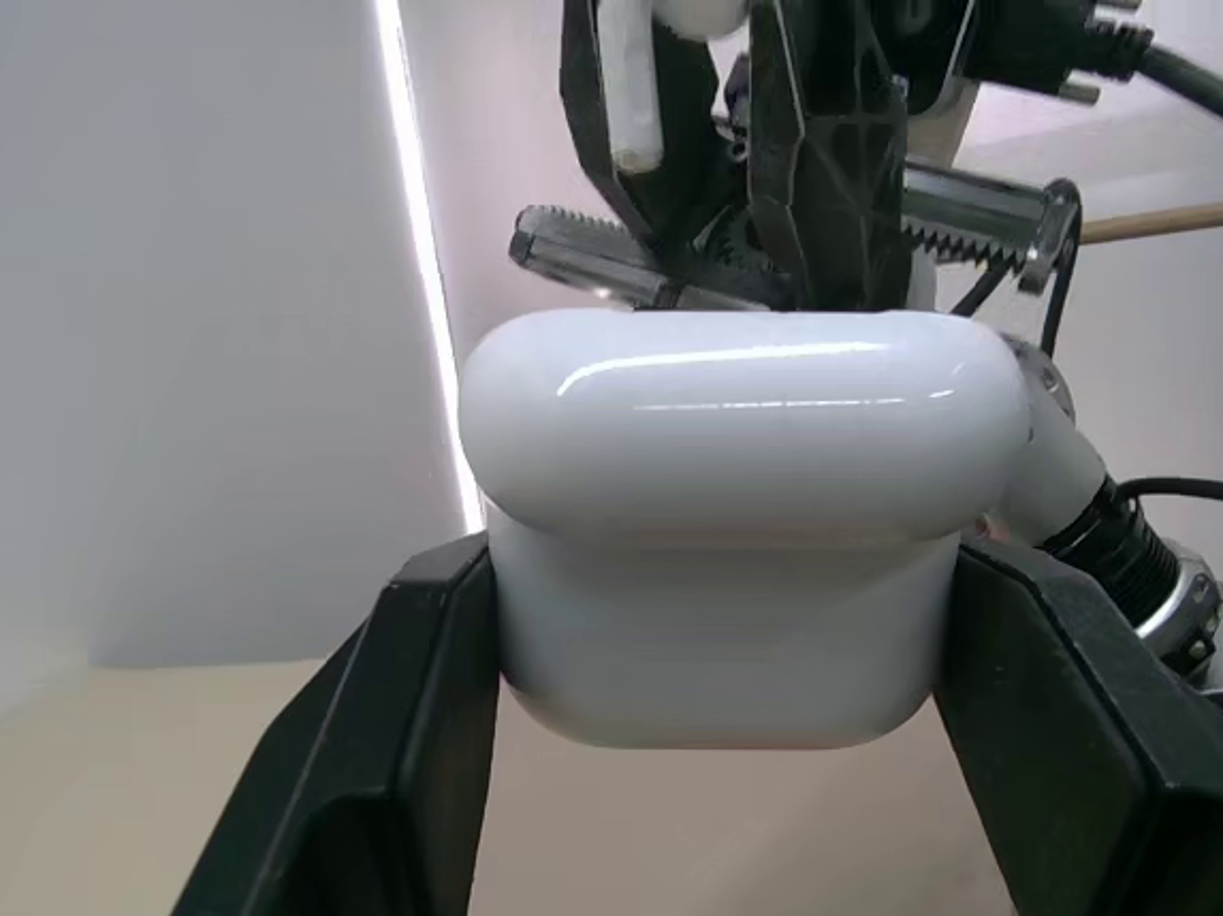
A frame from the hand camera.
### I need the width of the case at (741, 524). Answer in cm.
4.4 cm

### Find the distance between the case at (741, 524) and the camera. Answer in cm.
7.4 cm

